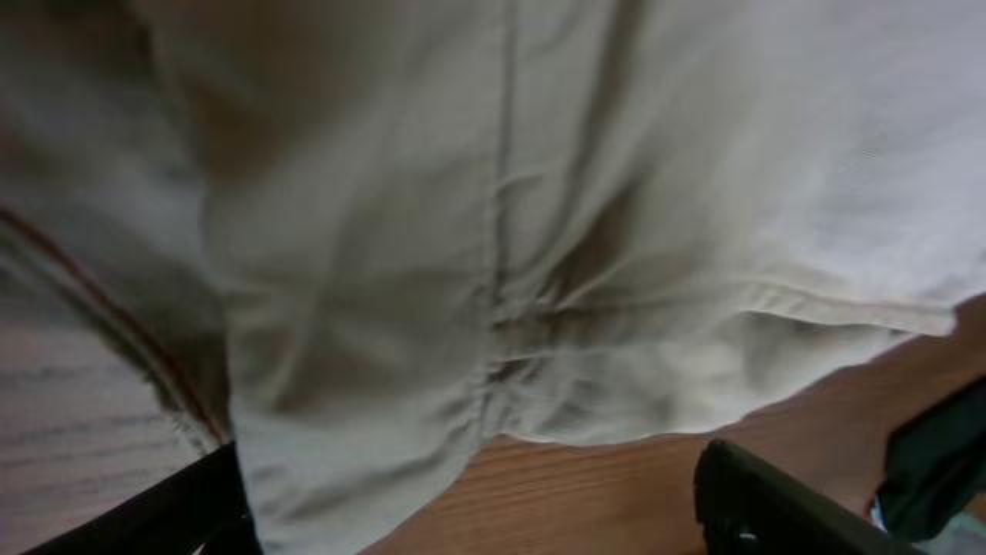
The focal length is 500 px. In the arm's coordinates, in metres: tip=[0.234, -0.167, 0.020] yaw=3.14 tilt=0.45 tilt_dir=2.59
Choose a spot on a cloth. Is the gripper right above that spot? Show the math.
Cloth: pixel (583, 215)
Going straight down, the gripper lands at: (437, 338)
Gap right in the image ≈ 0.035 m
Gap up in the image ≈ 0.028 m
Image right, in the arm's axes = (cos(yaw), sin(yaw)) = (cos(3.14), sin(3.14)) = (-1.000, 0.002)
Image up, in the arm's axes = (-sin(yaw), cos(yaw)) = (-0.002, -1.000)
Move = gap right × image right + gap up × image up = 0.035 × (-1.000, 0.002) + 0.028 × (-0.002, -1.000) = (-0.035, -0.028) m
New position = tip + move = (0.234, -0.167) + (-0.035, -0.028) = (0.199, -0.195) m
Distance to move = √((-0.035)² + (-0.028)²) = 0.045 m
Lined up (within 0.02 m)? 0.045 ≥ 0.02, so no
